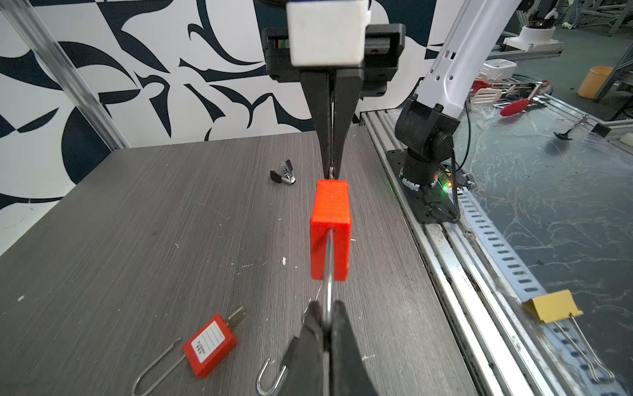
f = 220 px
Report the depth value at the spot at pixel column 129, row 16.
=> 0.49 m
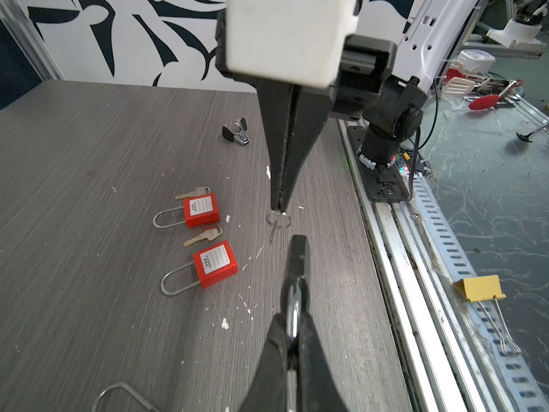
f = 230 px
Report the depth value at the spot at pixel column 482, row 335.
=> 0.26 m
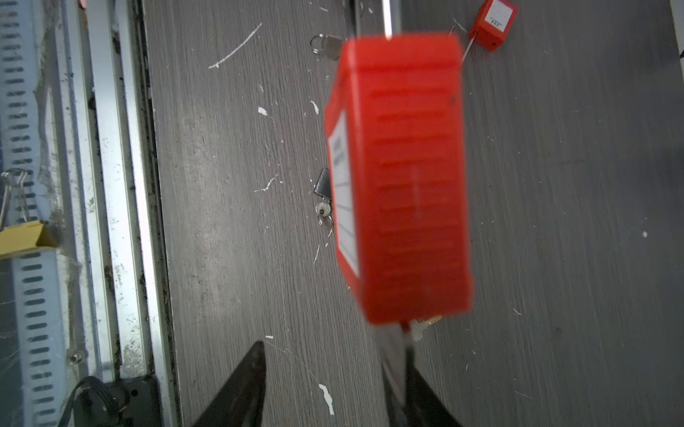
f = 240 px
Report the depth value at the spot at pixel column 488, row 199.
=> 0.30 m
